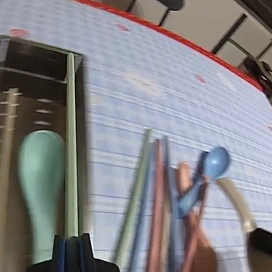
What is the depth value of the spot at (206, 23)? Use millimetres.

Depth: 1420 mm.

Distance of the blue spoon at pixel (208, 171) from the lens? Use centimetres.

Close to 31.5 cm.

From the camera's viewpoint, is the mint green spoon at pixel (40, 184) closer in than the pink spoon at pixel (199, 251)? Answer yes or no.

yes

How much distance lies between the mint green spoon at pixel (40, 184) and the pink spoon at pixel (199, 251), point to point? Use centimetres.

About 16.5 cm.

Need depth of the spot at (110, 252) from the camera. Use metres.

About 0.197 m from the camera.

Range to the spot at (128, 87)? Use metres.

0.355 m from the camera.

